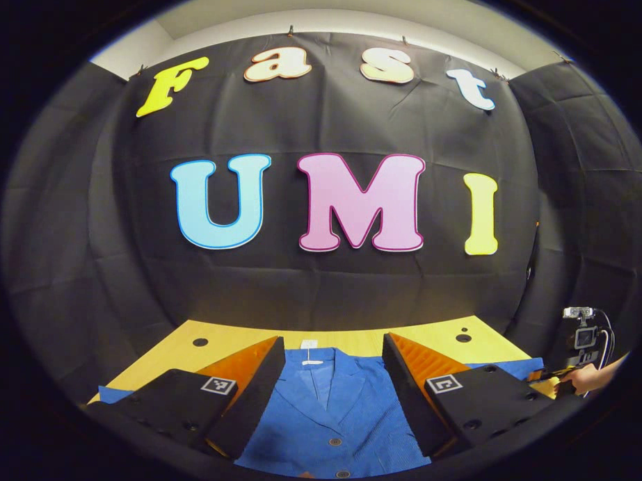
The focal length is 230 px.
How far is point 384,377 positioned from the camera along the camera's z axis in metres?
0.40

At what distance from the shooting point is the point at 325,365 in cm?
49.1

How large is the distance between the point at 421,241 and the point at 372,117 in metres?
0.45

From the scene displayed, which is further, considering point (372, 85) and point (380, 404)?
point (372, 85)

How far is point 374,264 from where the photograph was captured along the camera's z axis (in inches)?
24.92

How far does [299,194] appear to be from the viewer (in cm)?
61.9

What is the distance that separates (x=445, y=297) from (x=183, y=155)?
3.375ft

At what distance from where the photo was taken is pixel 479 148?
552 millimetres

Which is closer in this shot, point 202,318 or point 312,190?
point 312,190

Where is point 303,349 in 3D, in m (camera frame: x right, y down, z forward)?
(-0.053, 0.351, 0.560)

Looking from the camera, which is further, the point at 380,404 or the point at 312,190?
the point at 312,190

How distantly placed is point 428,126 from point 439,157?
125 mm

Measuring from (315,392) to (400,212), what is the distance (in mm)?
560

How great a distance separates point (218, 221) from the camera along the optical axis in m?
0.63

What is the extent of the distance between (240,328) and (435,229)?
2.532 ft

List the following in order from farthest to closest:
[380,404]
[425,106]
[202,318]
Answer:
[202,318] > [425,106] > [380,404]

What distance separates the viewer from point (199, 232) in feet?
2.08

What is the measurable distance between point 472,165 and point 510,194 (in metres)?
0.21

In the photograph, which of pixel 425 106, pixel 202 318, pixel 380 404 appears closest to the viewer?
pixel 380 404

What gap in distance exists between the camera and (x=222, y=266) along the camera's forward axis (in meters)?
0.67

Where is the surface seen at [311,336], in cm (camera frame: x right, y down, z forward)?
(-3.5, 35.6, 67.0)

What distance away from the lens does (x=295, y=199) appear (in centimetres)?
62.1

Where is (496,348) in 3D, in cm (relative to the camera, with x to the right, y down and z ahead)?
(51.7, 36.6, 43.1)
